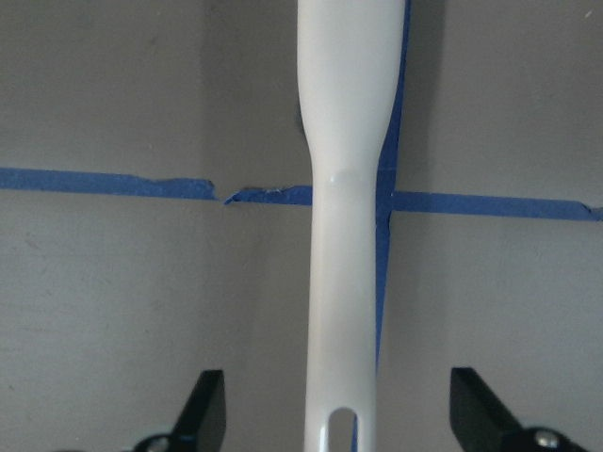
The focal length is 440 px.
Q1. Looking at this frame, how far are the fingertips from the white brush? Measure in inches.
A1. 4.9

